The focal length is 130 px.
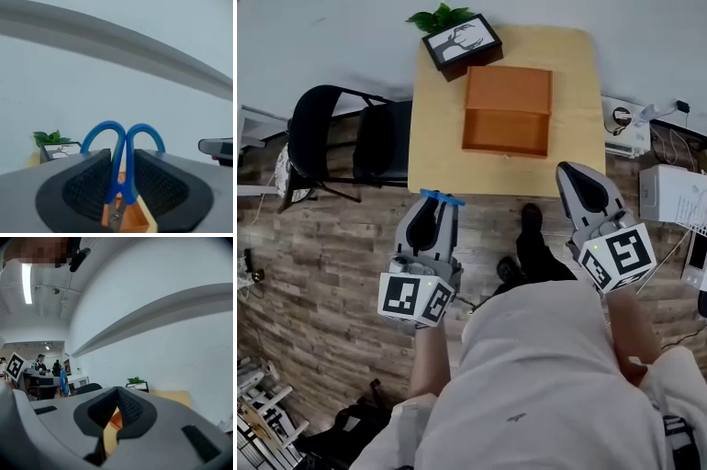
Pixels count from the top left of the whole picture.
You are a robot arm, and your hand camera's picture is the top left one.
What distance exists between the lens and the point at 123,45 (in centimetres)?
72.3

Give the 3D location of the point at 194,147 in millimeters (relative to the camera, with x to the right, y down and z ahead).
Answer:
(697, 306, 1081)

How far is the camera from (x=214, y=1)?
70.2 centimetres

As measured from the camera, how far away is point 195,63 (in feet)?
2.636

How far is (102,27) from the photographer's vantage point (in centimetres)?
59.1

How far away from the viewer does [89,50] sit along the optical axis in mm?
673

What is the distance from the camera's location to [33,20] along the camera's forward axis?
53.9 cm

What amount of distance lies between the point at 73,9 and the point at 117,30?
259 mm

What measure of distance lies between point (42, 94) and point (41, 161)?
0.343 meters

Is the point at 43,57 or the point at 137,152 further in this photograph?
the point at 43,57

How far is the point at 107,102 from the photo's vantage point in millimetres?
768

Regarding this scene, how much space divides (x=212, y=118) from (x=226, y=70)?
0.485m

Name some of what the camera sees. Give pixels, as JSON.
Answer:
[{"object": "blue scissors", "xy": [124, 165]}]

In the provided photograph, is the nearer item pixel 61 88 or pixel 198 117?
pixel 61 88

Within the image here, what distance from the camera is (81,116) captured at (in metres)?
0.740

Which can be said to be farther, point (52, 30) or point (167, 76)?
point (167, 76)

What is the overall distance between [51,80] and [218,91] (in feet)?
4.856

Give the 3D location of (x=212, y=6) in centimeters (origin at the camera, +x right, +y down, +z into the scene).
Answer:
(88.4, -95.0, 70.4)
